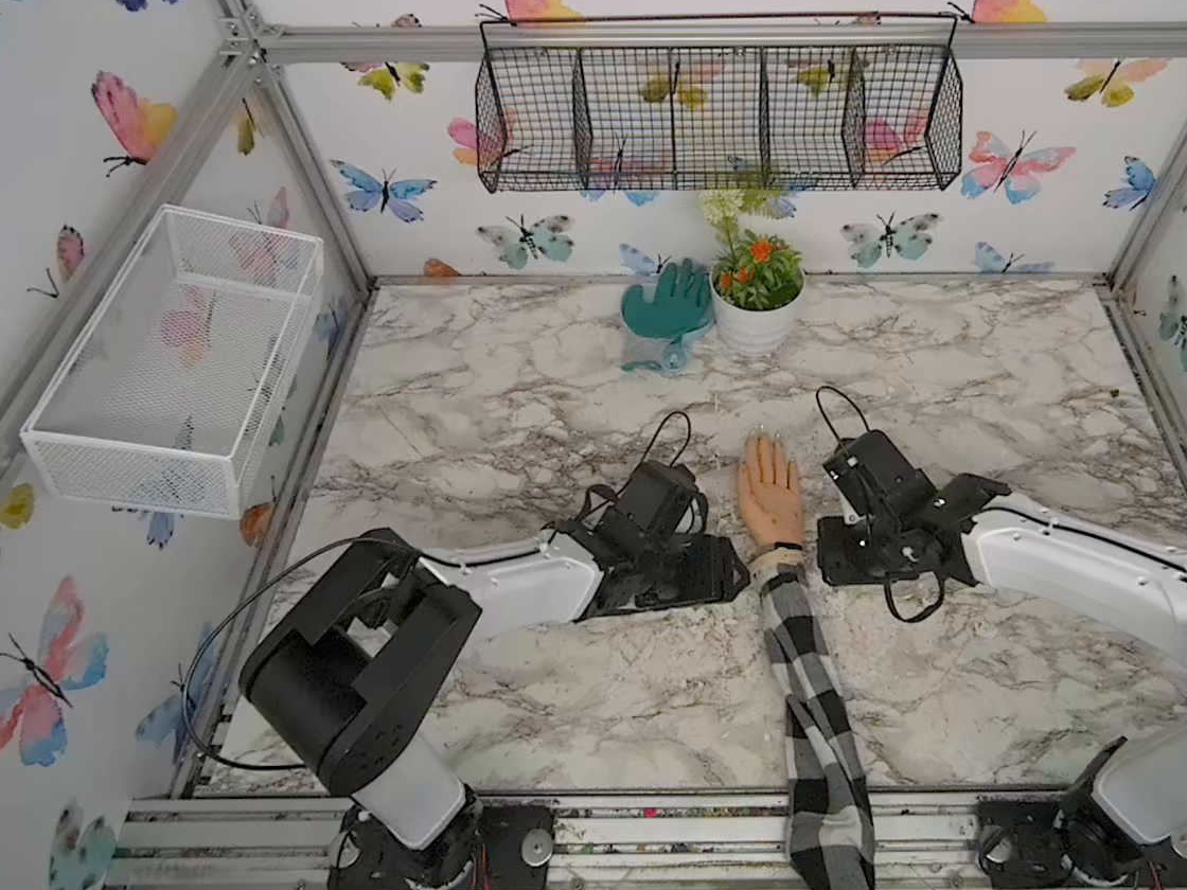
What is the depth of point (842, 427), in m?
1.066
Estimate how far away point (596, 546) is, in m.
0.688
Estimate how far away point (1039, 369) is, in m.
1.133
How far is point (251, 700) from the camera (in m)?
0.472
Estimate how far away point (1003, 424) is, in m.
1.069
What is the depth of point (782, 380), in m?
1.119
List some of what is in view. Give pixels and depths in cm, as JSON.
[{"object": "green artificial plant", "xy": [759, 272], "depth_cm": 100.1}, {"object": "black white checkered sleeve", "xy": [829, 829], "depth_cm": 71.0}, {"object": "white flower pot", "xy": [749, 333], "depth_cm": 109.8}]
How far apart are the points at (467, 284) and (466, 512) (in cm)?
40.8
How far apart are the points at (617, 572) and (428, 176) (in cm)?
71.2
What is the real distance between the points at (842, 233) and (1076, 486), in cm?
48.4
